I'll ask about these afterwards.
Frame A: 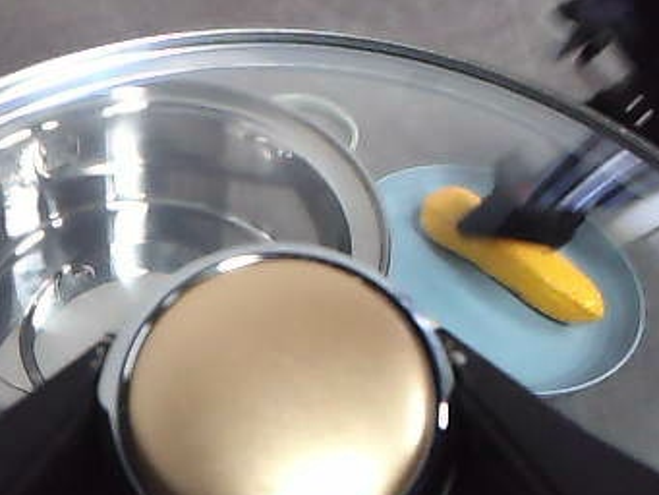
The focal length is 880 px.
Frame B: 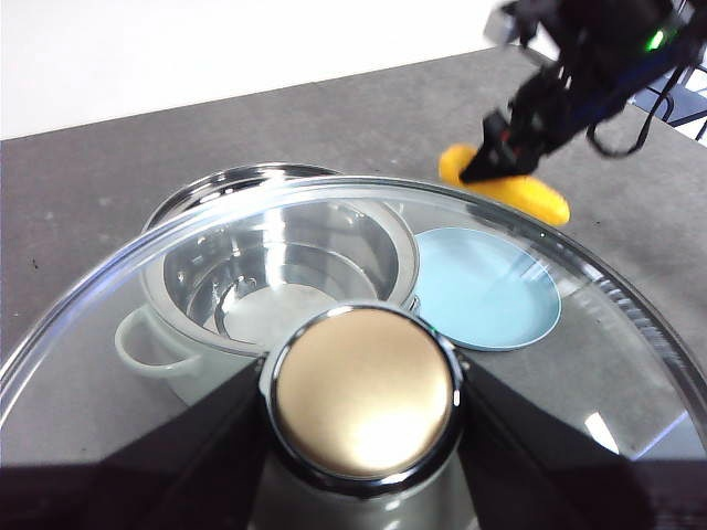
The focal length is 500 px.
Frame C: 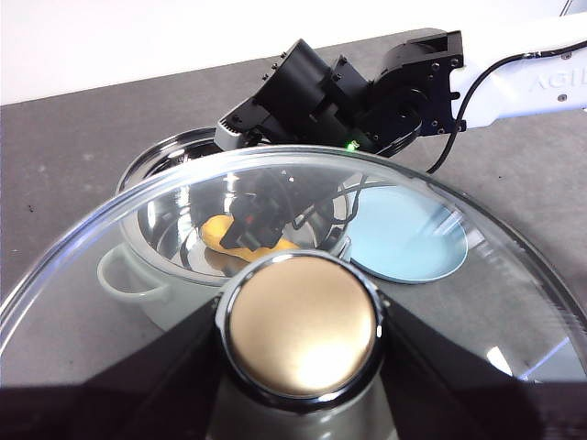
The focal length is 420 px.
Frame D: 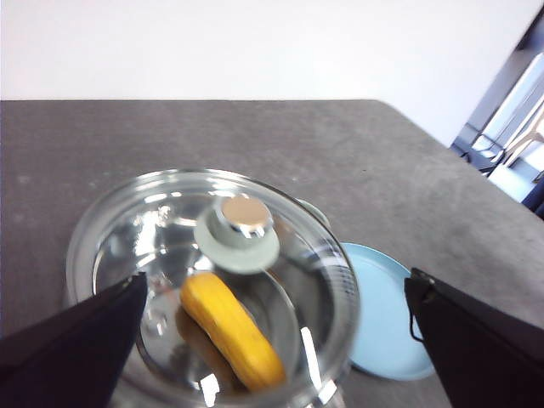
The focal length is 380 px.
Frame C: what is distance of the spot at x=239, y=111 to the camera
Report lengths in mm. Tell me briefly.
368 millimeters, roughly.
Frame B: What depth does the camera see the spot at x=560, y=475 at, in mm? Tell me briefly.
74 millimeters from the camera.
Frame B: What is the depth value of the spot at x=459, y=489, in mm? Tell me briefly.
Estimated at 128 millimeters.
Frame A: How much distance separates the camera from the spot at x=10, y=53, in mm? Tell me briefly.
I'd estimate 698 millimeters.
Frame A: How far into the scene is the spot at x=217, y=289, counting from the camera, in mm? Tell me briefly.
107 millimeters, roughly.
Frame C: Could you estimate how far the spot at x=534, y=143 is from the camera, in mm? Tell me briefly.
About 790 millimeters from the camera.
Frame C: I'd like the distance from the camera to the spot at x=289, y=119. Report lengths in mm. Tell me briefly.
Estimated at 353 millimeters.
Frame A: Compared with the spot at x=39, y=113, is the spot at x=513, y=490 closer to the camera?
Yes.
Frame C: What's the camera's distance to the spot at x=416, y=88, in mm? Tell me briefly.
About 329 millimeters from the camera.
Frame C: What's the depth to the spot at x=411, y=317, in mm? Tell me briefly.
Maybe 109 millimeters.
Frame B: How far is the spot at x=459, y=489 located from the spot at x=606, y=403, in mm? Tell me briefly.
I get 453 millimeters.
